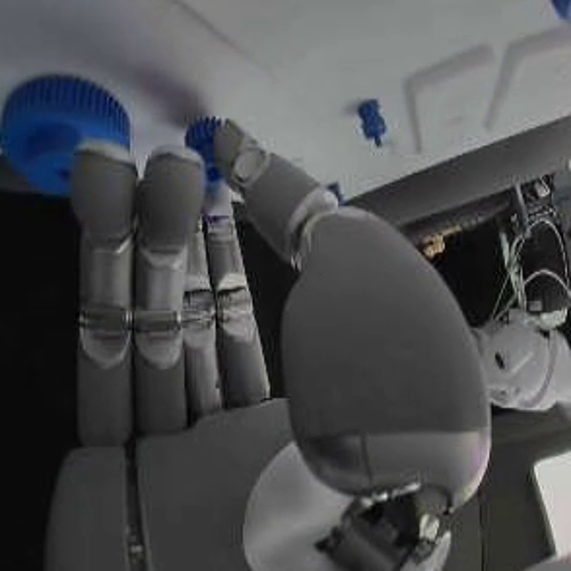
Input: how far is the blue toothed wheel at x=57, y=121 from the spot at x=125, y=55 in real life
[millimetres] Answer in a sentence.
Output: That's roughly 32 millimetres.
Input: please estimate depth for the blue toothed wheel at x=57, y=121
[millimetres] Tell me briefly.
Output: Looks like 64 millimetres.
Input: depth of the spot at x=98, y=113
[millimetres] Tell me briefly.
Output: About 73 millimetres from the camera.
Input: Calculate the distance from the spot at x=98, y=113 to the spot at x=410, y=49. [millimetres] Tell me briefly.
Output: Roughly 134 millimetres in a straight line.
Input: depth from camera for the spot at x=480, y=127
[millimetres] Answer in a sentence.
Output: That's 168 millimetres.
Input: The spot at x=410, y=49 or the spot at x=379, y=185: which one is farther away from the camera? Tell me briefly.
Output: The spot at x=379, y=185.
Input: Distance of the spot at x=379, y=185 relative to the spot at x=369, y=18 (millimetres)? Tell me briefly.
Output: ~223 millimetres
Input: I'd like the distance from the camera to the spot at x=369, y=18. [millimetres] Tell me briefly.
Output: Depth: 74 millimetres.
